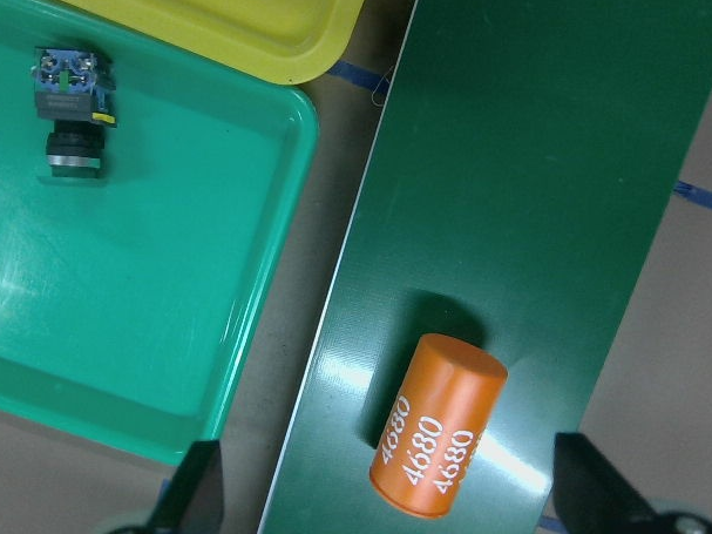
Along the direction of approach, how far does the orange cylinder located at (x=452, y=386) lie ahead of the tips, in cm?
Estimated 8.9 centimetres.
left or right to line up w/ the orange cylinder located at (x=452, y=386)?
Pretty sure it's right.
